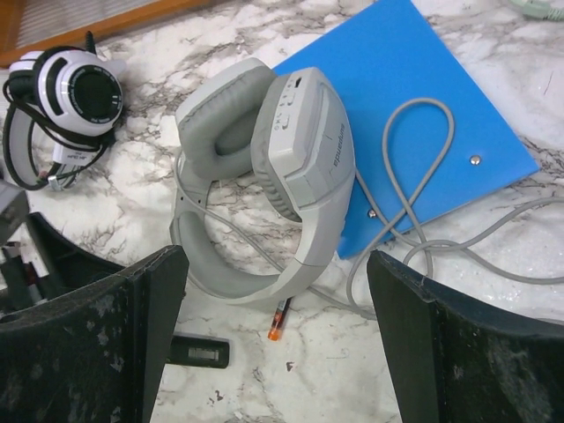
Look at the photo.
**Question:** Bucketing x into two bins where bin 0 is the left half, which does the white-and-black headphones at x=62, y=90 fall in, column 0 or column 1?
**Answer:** Column 0.

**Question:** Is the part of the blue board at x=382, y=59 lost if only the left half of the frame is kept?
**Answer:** Yes.

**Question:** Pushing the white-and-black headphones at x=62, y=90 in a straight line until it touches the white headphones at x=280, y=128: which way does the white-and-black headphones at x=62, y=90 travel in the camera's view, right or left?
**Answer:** Right.

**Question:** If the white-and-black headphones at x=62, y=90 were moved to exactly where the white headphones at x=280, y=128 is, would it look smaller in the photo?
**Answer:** No.

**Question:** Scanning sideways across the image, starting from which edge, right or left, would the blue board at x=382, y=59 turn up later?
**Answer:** Left.

